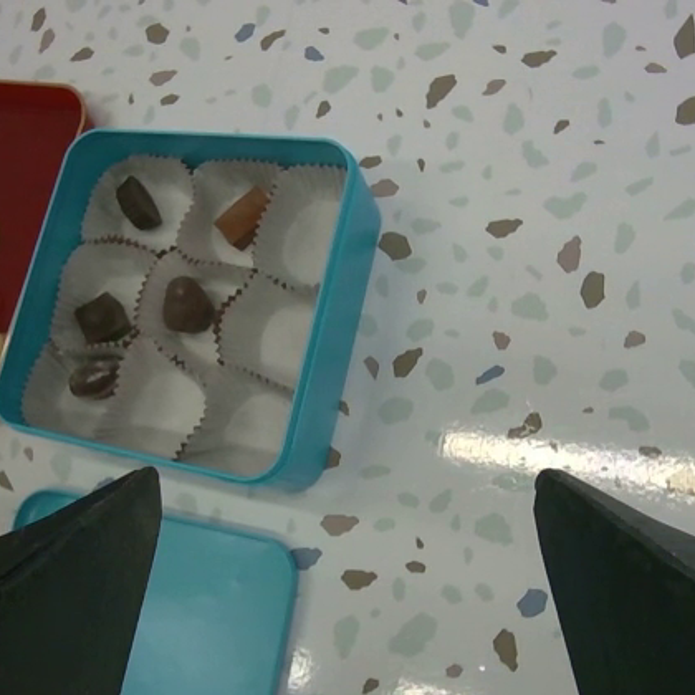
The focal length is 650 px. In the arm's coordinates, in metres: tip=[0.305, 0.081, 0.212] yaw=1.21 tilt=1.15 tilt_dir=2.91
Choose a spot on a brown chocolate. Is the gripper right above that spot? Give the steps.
Brown chocolate: at (237, 224)
Where the gripper would land: (458, 536)
Offset right in the picture ≈ -0.120 m
Offset up in the picture ≈ 0.183 m
Picture right, in the arm's axes = (cos(yaw), sin(yaw)) = (cos(1.21), sin(1.21)) = (0.353, 0.936)
Picture up, in the arm's axes = (-sin(yaw), cos(yaw)) = (-0.936, 0.353)
Move = offset right × picture right + offset up × picture up = -0.120 × (0.353, 0.936) + 0.183 × (-0.936, 0.353) = (-0.214, -0.048) m
New position = tip + move = (0.305, 0.081) + (-0.214, -0.048) = (0.091, 0.033) m
Length of the move = √((-0.214)² + (-0.048)²) = 0.219 m
Lined up (within 0.02 m)? 0.219 ≥ 0.02, so no
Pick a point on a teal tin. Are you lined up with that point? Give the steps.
Teal tin: at (98, 149)
Where the gripper would land: (458, 536)
Offset right in the picture ≈ -0.202 m
Offset up in the picture ≈ 0.232 m
Picture right, in the arm's axes = (cos(yaw), sin(yaw)) = (cos(1.21), sin(1.21)) = (0.353, 0.936)
Picture up, in the arm's axes = (-sin(yaw), cos(yaw)) = (-0.936, 0.353)
Move = offset right × picture right + offset up × picture up = -0.202 × (0.353, 0.936) + 0.232 × (-0.936, 0.353) = (-0.288, -0.107) m
New position = tip + move = (0.305, 0.081) + (-0.288, -0.107) = (0.017, -0.026) m
Length of the move = √((-0.288)² + (-0.107)²) = 0.307 m
Lined up (within 0.02 m)? 0.307 ≥ 0.02, so no
